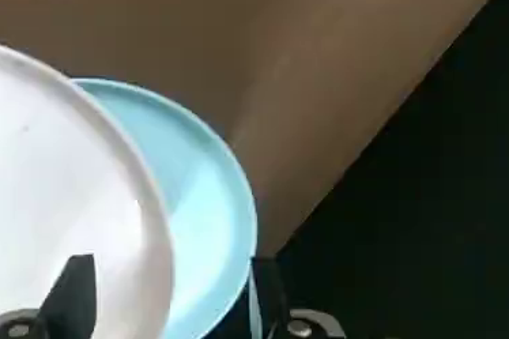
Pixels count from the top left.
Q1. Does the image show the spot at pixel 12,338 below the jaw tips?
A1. yes

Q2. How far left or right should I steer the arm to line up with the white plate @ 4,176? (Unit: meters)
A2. left by 0.082 m

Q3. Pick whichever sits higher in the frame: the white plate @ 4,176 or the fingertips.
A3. the white plate @ 4,176

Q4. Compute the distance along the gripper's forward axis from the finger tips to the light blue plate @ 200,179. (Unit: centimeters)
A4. roughly 14.2 cm

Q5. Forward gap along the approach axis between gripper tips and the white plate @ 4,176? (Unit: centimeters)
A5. roughly 8.3 cm

